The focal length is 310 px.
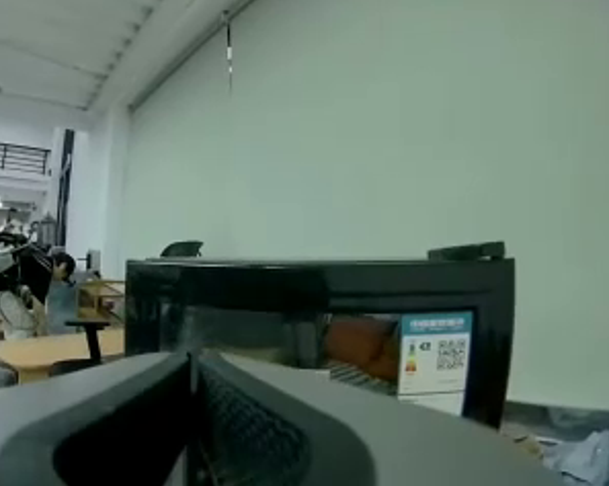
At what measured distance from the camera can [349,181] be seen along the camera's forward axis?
122.6 cm

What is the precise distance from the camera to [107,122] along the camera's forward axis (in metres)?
2.697

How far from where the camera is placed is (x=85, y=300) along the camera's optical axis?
243.8 centimetres

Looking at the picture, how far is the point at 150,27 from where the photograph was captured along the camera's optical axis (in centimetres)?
189.5

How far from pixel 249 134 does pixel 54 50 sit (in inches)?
91.93

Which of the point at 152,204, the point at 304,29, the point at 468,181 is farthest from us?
the point at 152,204

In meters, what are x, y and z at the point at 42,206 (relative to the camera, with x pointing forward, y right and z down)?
(3.393, -3.757, -0.456)

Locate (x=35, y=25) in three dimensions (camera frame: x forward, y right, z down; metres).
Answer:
(1.527, -2.123, -1.837)

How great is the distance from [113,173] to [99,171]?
31.0 centimetres

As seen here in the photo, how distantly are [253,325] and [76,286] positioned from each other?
2.956m

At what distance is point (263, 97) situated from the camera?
1.512 meters

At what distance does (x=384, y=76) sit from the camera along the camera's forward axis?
111.0 cm

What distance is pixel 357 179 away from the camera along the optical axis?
47.48 inches

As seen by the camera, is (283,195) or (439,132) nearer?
(439,132)

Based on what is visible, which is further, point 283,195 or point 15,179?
point 15,179

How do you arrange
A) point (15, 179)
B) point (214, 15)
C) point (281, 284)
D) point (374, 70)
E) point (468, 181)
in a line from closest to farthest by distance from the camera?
point (281, 284)
point (468, 181)
point (374, 70)
point (214, 15)
point (15, 179)

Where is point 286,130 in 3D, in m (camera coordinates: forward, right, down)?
(1.420, -0.070, -0.530)

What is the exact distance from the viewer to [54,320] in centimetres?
228.1

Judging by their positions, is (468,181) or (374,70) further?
(374,70)

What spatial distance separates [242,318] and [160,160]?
2.337 metres

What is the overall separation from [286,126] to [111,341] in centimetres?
167.0

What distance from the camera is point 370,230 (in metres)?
1.180

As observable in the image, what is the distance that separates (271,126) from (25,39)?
100.34 inches
